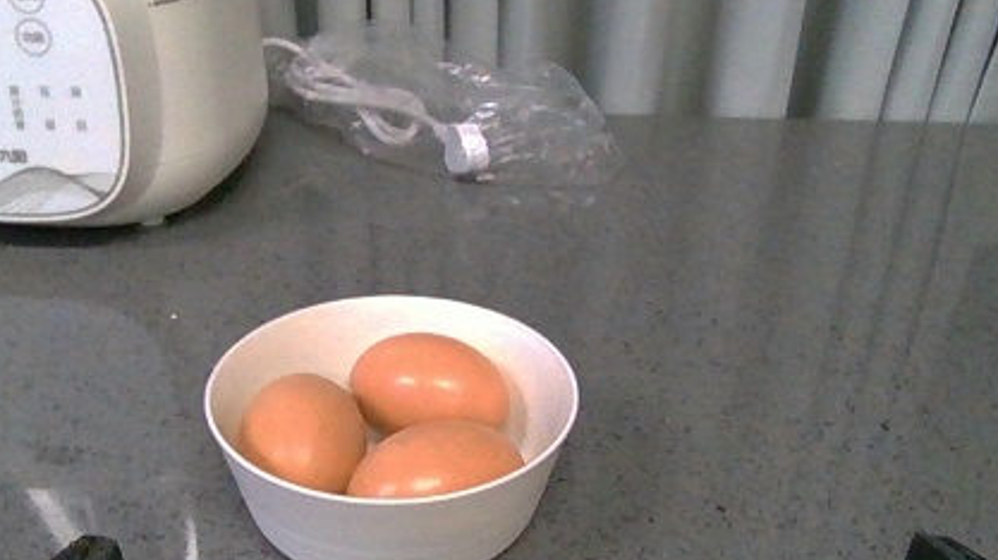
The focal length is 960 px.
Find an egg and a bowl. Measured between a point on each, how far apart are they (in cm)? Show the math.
Egg: pixel (300, 431), depth: about 30.0 cm
Bowl: pixel (348, 539), depth: about 27.6 cm
Difference across the image: about 3.4 cm
Depth difference = 30.0 - 27.6 = 2.4 cm
Straight-line distance = sqrt(difference across the image^2 + depth difference^2) = sqrt(3.4^2 + 2.4^2) = 4.2 cm
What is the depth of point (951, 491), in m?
0.336
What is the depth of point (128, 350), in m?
0.422
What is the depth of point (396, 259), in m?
0.503
